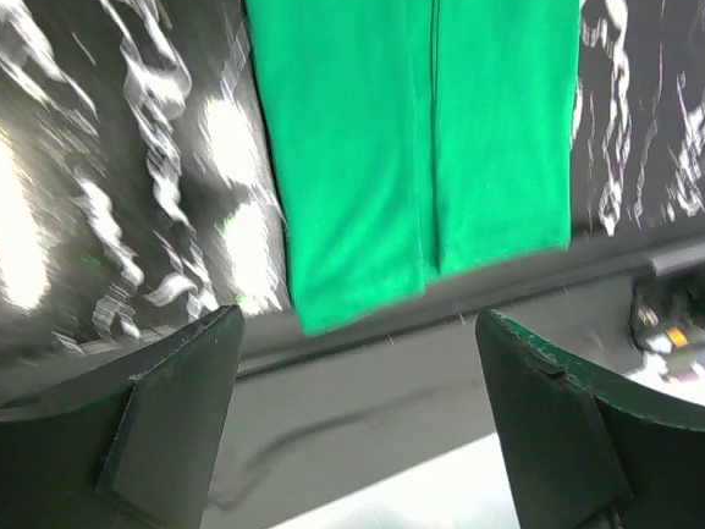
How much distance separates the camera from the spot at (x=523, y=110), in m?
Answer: about 0.327 m
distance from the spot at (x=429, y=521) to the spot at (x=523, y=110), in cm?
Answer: about 33.9 cm
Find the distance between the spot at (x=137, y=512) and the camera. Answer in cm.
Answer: about 8.3 cm
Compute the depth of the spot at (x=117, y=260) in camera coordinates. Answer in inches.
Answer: about 9.8 in
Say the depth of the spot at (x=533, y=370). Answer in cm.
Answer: about 10.2 cm
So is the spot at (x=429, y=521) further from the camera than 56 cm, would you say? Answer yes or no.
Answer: no
